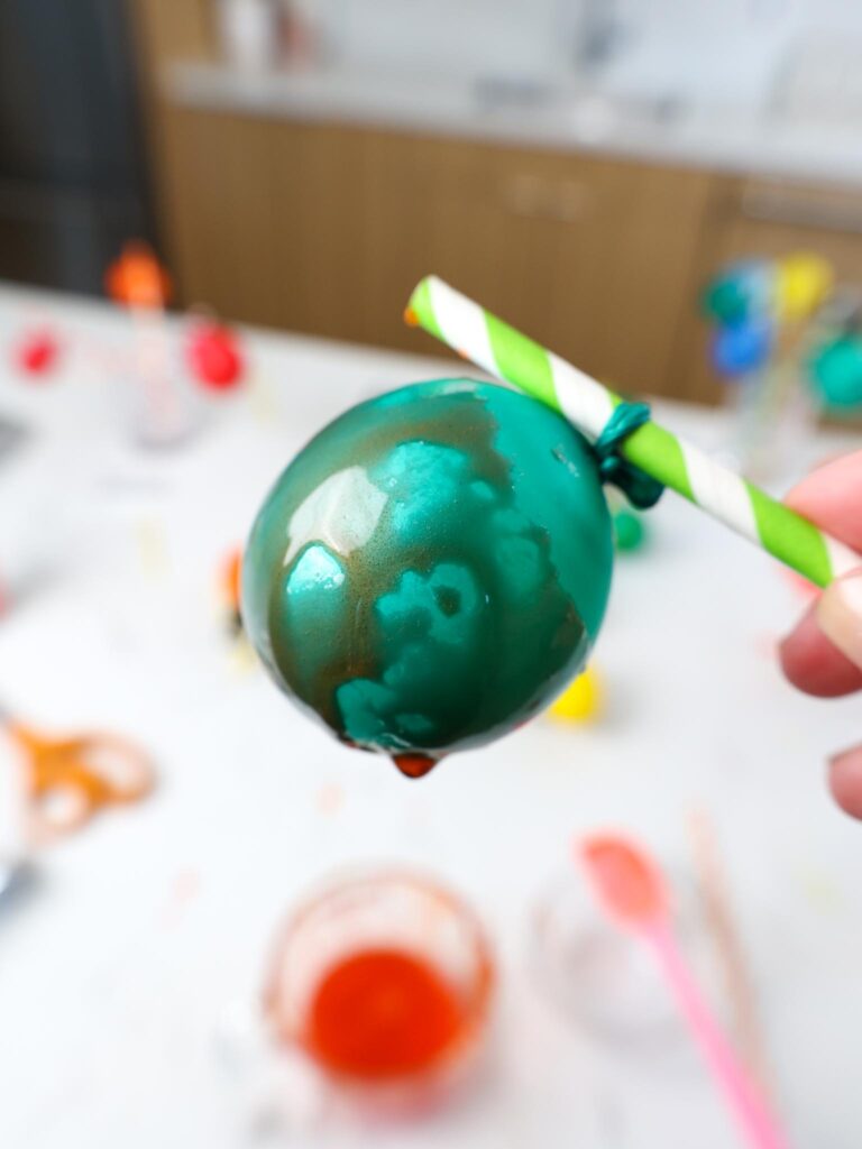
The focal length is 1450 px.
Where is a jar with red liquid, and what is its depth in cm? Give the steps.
Position in the image: (382, 989)
Edge pixels: (338, 882), (430, 1101)
Apparent size = √((430 − 338)² + (1101 − 882)²) = 238 px
True size ≈ 7.5 cm
Depth = focal length × true size ÷ apparent size = 1450 × 7.5 ÷ 238 = 45.7 cm
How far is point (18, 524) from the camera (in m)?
0.638
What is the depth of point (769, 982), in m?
0.465
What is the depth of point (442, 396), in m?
0.356
